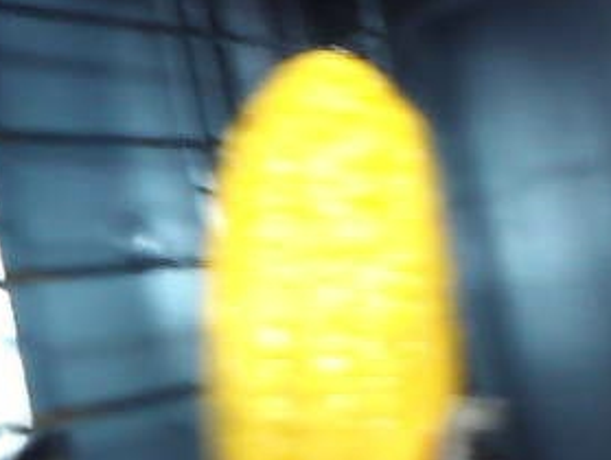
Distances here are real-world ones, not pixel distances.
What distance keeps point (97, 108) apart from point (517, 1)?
0.426 feet

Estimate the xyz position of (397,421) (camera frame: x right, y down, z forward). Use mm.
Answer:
(12, 26, 131)

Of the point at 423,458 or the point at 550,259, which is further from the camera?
the point at 550,259

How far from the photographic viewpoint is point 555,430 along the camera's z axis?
0.981 feet

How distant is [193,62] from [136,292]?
2.84 inches

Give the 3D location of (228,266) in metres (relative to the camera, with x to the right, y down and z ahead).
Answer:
(-0.011, 0.005, 0.142)

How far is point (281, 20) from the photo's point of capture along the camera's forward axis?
301 millimetres

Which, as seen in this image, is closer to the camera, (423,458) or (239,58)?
(423,458)

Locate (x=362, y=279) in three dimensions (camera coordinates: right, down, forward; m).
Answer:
(0.008, 0.007, 0.137)

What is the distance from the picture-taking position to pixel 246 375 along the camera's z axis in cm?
13.5

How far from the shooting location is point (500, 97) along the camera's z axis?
305mm

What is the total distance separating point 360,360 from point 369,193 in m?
0.02

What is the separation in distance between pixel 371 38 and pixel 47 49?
0.368 feet

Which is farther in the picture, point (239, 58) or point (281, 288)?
point (239, 58)

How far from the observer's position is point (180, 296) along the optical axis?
266mm

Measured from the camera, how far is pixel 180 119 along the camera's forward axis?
11.04 inches

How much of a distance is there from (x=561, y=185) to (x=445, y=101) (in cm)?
4.8

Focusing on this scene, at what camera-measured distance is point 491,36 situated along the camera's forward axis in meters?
0.31

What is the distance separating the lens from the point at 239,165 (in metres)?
0.15

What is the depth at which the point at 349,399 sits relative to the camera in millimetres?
132

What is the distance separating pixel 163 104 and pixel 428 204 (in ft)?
0.48
